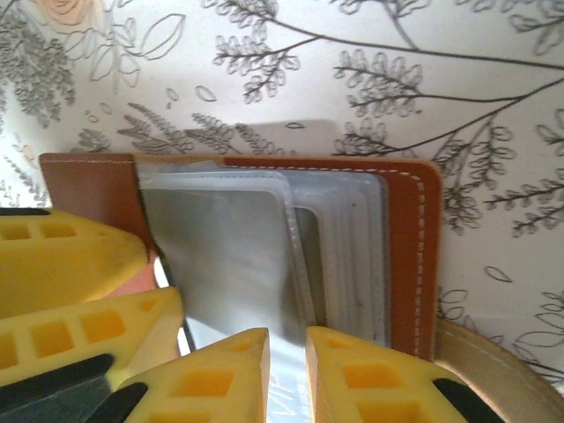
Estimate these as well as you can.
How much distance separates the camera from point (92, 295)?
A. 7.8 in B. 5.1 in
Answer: B. 5.1 in
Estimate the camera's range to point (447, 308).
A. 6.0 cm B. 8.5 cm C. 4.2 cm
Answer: B. 8.5 cm
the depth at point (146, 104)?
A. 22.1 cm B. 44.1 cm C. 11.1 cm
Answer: C. 11.1 cm
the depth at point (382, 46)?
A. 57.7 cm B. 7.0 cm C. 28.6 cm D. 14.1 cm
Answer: B. 7.0 cm
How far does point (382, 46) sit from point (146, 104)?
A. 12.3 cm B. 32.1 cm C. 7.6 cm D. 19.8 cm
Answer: C. 7.6 cm
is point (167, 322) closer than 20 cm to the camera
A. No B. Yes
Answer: B. Yes
